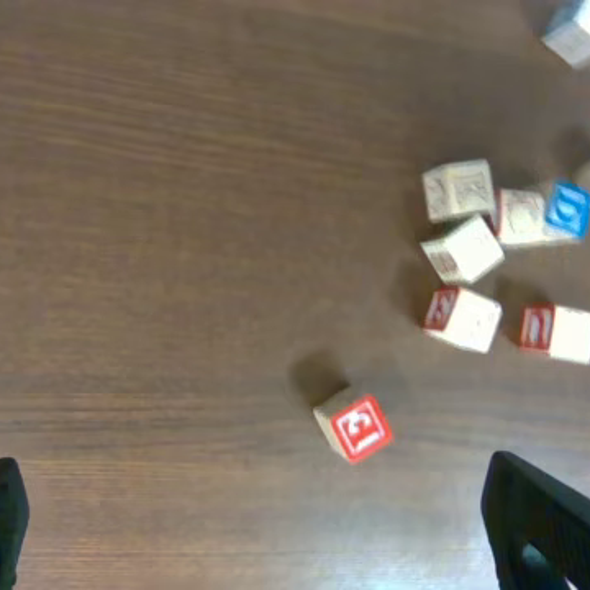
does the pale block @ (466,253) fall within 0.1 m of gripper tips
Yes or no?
No
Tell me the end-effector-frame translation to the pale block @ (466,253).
Right 0.125 m; down 0.045 m; forward 0.228 m
